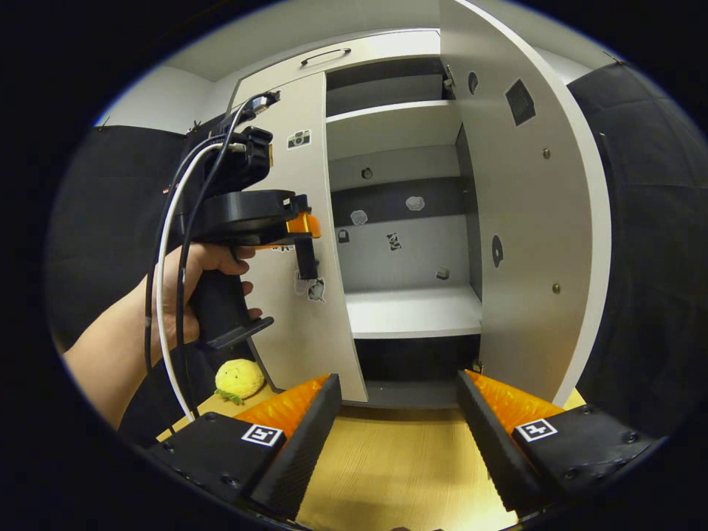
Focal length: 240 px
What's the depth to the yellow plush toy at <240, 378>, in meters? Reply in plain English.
The yellow plush toy at <240, 378> appears at a camera distance of 0.541m.
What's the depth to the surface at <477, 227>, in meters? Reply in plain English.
The surface at <477, 227> appears at a camera distance of 0.408m.
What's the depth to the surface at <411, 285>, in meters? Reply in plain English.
The surface at <411, 285> appears at a camera distance of 0.623m.
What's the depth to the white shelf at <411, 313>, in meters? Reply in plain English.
The white shelf at <411, 313> appears at a camera distance of 0.452m.
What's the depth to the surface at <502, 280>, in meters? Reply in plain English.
The surface at <502, 280> appears at a camera distance of 0.221m.
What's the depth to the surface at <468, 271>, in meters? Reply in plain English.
The surface at <468, 271> appears at a camera distance of 0.564m.
